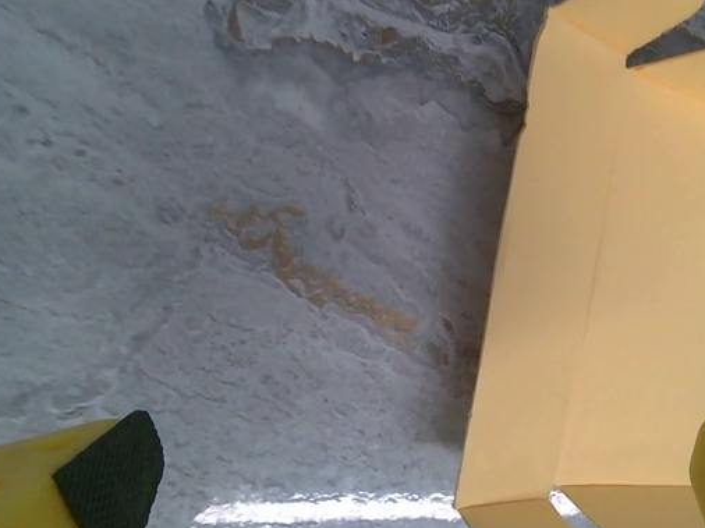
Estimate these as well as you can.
| the paper box seen at (656, 259) left/right of gripper | right |
| forward distance from the fingertips along the gripper's axis to the paper box seen at (656, 259) (centimetres) | 10.9 |
